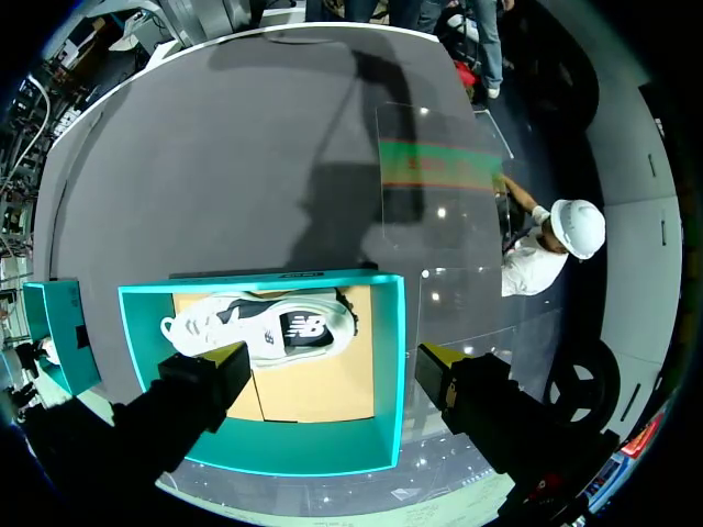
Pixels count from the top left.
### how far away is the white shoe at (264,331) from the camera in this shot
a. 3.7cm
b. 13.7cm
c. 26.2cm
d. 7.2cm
c

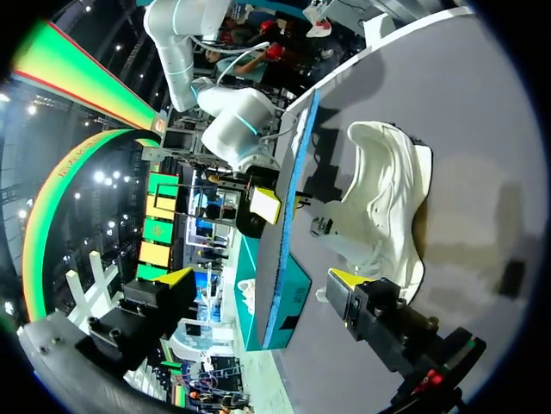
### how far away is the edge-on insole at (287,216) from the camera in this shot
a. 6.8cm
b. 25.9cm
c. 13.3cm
c

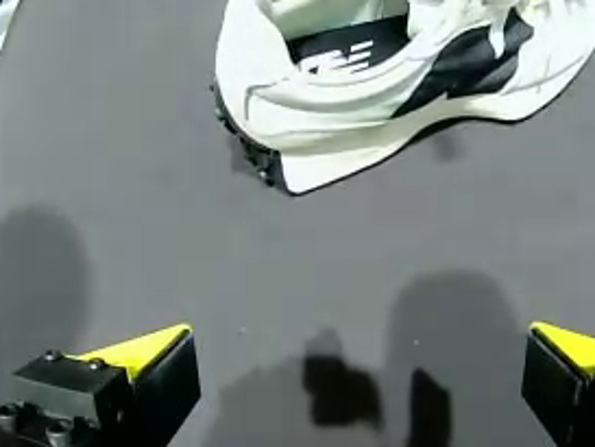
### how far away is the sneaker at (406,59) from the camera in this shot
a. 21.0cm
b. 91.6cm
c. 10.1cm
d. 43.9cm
a

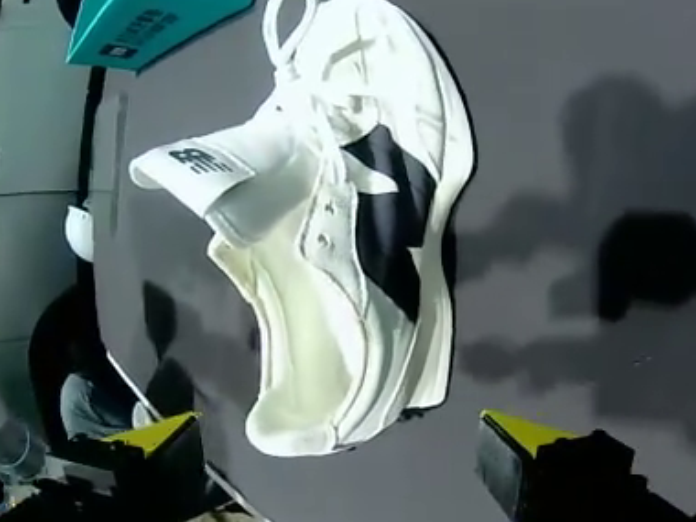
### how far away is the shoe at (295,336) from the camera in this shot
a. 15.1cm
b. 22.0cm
b

